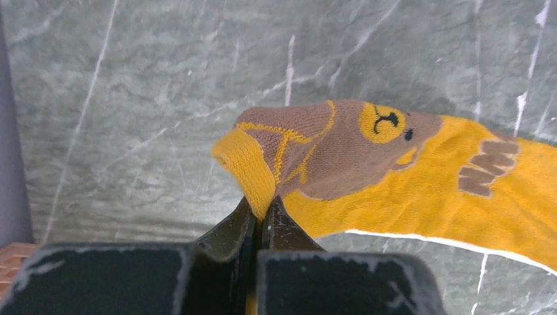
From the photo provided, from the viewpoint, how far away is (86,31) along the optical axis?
27.1 centimetres

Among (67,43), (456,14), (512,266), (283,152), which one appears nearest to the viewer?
(283,152)

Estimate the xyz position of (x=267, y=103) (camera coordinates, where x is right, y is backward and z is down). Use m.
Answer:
(-0.010, -0.278, -0.055)

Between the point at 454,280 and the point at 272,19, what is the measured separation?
0.334 metres

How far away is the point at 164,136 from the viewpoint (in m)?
0.290

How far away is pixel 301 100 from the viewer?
275 millimetres

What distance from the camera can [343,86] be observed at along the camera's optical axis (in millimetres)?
271

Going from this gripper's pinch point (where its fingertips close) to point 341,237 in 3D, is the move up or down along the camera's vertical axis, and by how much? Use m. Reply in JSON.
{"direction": "down", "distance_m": 0.066}

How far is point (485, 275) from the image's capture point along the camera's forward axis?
12.05 inches

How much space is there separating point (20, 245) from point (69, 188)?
8.8 cm

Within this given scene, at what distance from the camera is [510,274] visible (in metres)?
0.304

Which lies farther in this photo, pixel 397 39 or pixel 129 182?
pixel 129 182

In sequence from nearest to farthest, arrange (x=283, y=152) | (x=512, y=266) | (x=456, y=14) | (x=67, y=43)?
(x=283, y=152)
(x=456, y=14)
(x=67, y=43)
(x=512, y=266)

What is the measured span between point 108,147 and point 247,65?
169 millimetres

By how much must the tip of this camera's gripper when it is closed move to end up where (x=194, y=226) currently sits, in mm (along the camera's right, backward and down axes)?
(-85, -161, 56)

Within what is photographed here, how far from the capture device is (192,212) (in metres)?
0.306

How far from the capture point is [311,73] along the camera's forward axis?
0.885 ft

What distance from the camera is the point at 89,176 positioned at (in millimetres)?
303

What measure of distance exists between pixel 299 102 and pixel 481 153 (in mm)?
180

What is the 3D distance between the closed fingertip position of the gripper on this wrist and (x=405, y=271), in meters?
0.119

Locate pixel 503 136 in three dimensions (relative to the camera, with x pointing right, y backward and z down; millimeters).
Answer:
(218, -271, -22)

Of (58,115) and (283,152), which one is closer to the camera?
(283,152)

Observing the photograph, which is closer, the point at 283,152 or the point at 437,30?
the point at 283,152

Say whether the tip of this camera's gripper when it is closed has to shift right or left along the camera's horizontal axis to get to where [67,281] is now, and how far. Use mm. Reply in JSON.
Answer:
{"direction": "left", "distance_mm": 17}

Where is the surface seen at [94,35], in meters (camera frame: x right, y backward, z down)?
(-0.178, -0.272, -0.120)

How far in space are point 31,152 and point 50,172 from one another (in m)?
0.027

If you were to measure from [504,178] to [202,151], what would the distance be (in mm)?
296
